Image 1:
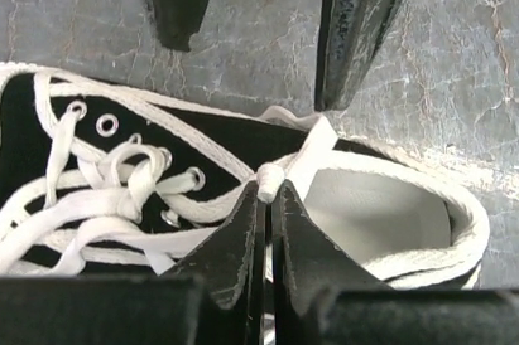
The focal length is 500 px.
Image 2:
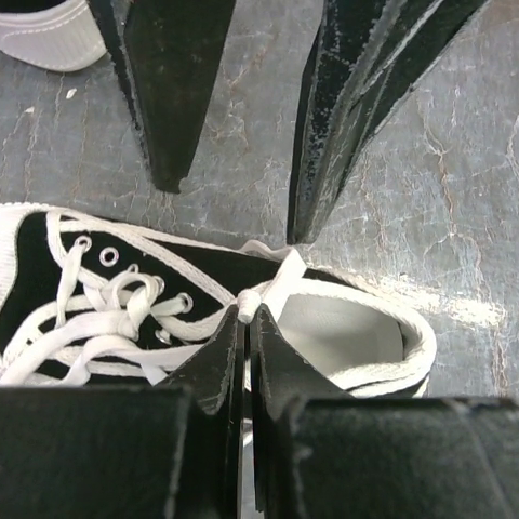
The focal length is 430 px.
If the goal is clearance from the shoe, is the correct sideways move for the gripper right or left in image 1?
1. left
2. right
2
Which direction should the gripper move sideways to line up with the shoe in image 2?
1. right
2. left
2
